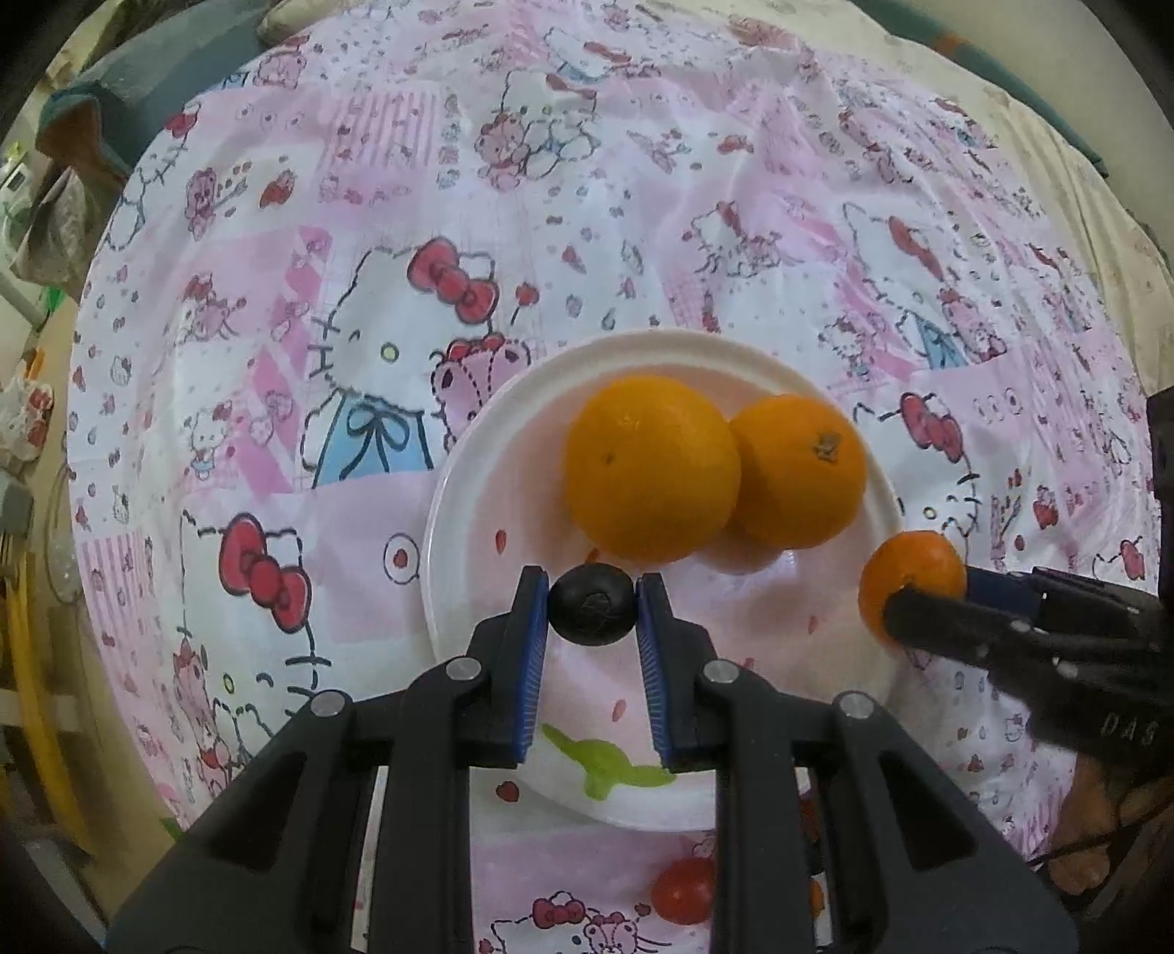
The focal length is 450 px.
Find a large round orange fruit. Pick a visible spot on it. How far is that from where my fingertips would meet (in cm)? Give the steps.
Where the fingertips would meet: pixel (589, 589), depth: about 13.1 cm
Large round orange fruit: pixel (650, 465), depth: about 13.6 cm
Ahead = object depth - fingertip depth = 13.6 - 13.1 = 0.5 cm
Right of the fingertips: about 1.8 cm
Down from the fingertips: about -3.6 cm
Straight-line distance = sqrt(ahead^2 + right^2 + down^2) = sqrt(0.5^2 + 1.8^2 + (-3.6)^2) = 4.1 cm
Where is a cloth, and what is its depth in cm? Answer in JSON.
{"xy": [417, 190], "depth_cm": 22.5}
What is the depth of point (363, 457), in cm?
16.3
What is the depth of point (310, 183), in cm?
20.5
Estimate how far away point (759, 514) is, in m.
0.15
